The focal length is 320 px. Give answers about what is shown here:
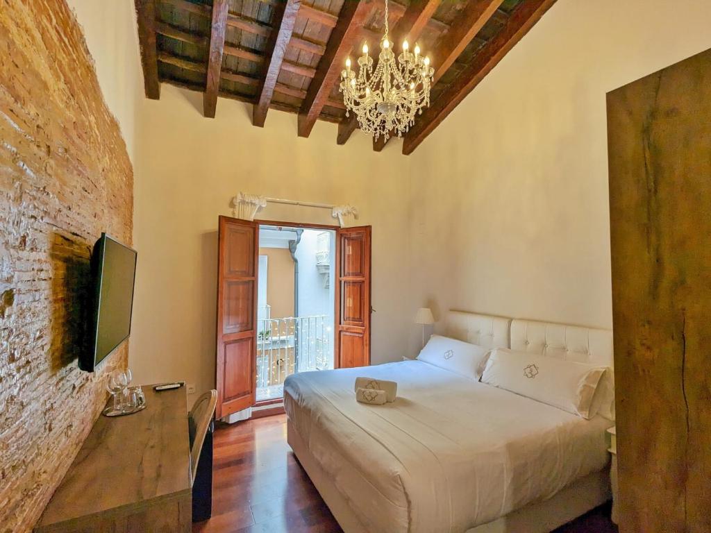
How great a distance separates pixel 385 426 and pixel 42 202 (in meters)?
1.85

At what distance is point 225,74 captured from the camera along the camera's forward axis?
3402mm

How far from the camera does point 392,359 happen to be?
15.1ft

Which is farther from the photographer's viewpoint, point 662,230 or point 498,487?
point 498,487

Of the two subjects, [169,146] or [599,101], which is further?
[169,146]

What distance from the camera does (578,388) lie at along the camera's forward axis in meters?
2.24

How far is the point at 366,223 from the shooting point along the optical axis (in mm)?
4523

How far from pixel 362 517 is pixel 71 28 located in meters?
2.41

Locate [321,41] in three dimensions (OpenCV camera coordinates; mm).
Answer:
(-335, -2187, 3160)

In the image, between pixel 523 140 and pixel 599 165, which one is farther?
pixel 523 140

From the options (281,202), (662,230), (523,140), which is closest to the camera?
(662,230)

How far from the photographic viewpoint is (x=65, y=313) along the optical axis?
1156 mm

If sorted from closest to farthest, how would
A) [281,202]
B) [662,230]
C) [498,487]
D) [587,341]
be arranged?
[662,230] → [498,487] → [587,341] → [281,202]

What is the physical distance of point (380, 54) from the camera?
2316mm

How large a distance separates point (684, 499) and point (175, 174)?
4.15 m

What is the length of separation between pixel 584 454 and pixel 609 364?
745 millimetres

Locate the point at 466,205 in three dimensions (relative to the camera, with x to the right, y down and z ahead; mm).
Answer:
(1307, -721, 3807)

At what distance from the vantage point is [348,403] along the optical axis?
7.45ft

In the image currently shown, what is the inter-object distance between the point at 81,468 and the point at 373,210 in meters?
3.92

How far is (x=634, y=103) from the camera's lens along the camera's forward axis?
90cm

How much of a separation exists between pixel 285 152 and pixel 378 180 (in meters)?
1.36

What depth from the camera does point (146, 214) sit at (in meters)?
3.35

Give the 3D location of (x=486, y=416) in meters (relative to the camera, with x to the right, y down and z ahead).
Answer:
(0.84, 0.97, 2.09)
